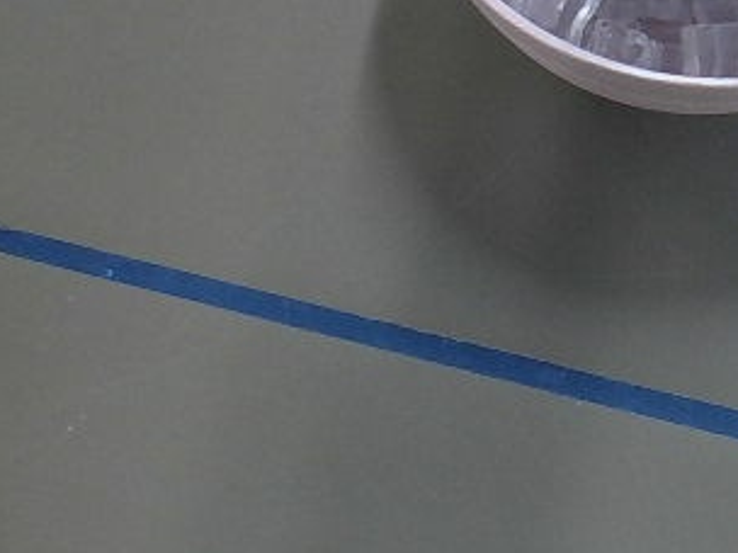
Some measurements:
Q1. Which is closer to where the photo was taken from, pixel 61,207 or pixel 724,66?
Options: pixel 61,207 | pixel 724,66
A1. pixel 724,66

Q2. Depth estimate for pixel 586,454, please.
Options: 8.9 inches | 15.1 inches | 5.2 inches
A2. 15.1 inches

Q3. What's the 3D distance pixel 61,207 to pixel 724,66?
Options: 2.4 inches | 9.6 inches | 4.8 inches
A3. 9.6 inches

Q4. Give the depth of pixel 375,151 relative to the camera.
Options: 9.2 inches | 30.0 inches | 5.1 inches | 16.6 inches
A4. 16.6 inches

Q5. Give the depth of pixel 535,289 relative to the camera.
Options: 7.4 inches | 15.7 inches
A5. 15.7 inches

